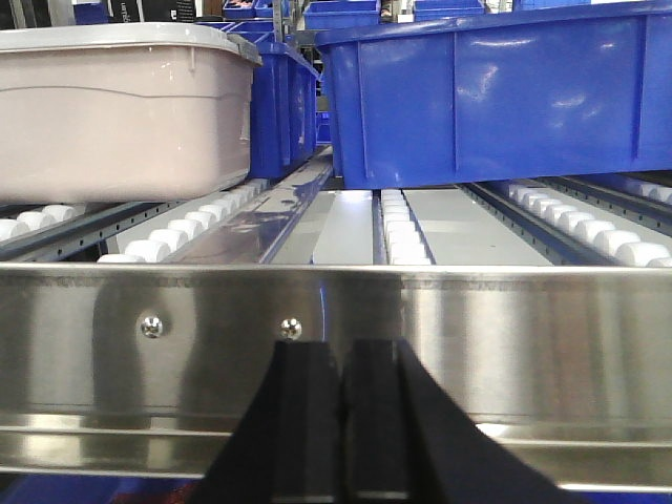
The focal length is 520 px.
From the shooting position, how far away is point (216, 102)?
47.5cm

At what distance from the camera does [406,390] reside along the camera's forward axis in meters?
0.094

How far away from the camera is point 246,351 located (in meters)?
0.212

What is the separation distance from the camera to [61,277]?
209 mm

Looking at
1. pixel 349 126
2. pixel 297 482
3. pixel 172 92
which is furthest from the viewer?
pixel 349 126

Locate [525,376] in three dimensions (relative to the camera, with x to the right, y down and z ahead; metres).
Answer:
(0.075, 0.056, 0.208)

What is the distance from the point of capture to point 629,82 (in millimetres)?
535

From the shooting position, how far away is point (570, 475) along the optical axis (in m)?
0.211

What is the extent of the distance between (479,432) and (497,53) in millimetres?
517

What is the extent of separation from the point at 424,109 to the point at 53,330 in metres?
0.431

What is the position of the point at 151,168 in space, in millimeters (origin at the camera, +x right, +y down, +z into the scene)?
(-161, -58, 460)

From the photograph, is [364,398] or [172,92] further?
[172,92]

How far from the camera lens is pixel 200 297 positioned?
20.8cm

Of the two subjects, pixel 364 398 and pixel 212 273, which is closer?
pixel 364 398

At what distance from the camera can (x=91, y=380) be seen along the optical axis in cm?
21.9

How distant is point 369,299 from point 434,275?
1.05 inches

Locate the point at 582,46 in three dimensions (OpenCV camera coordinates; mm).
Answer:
(244, -186, 524)

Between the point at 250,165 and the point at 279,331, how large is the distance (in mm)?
480

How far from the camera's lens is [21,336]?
217mm

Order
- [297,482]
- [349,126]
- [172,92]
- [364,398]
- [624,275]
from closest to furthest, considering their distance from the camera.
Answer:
[297,482] < [364,398] < [624,275] < [172,92] < [349,126]

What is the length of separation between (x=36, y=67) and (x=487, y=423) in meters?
0.437

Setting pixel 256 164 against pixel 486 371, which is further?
pixel 256 164

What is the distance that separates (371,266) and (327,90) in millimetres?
407
